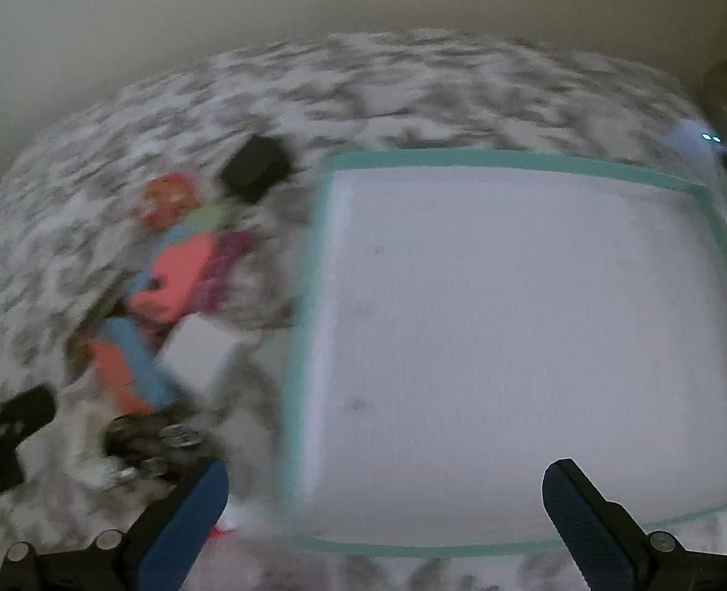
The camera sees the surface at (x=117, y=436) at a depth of 16.4 cm.
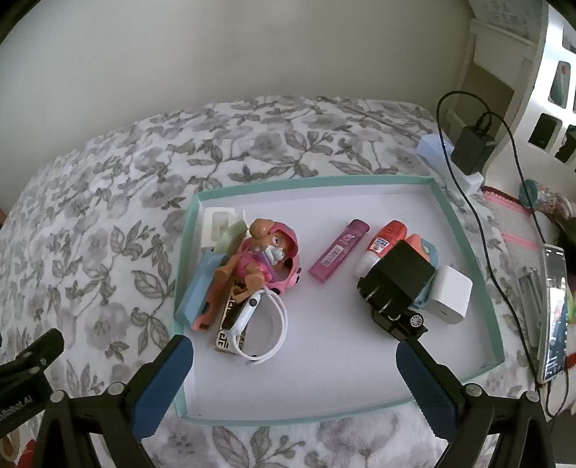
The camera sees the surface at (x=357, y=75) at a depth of 44.5 cm.
